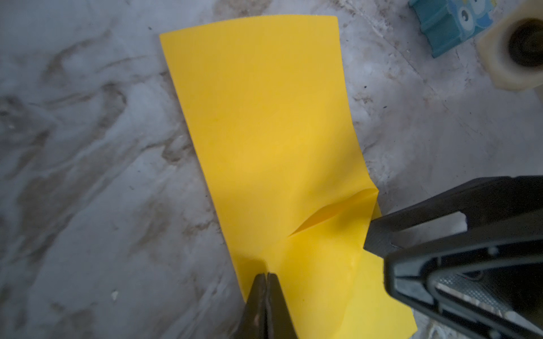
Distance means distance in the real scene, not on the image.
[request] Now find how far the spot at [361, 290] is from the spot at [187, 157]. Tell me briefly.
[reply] Somewhere around 12.1 centimetres.
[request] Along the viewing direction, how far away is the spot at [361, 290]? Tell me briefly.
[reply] Estimated at 11.4 centimetres.
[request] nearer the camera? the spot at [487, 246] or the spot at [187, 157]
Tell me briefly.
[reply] the spot at [487, 246]
